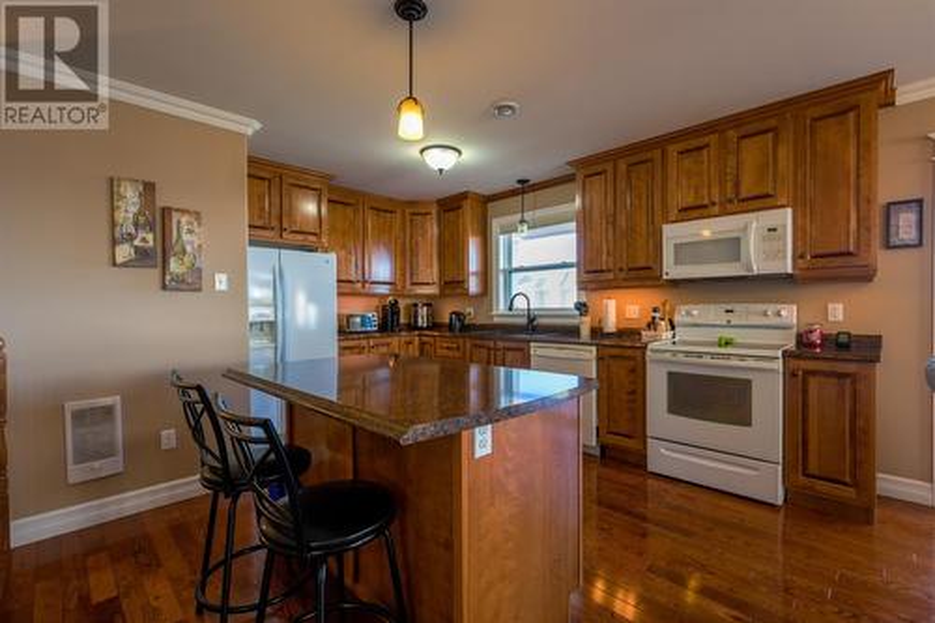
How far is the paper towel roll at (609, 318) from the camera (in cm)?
384.8
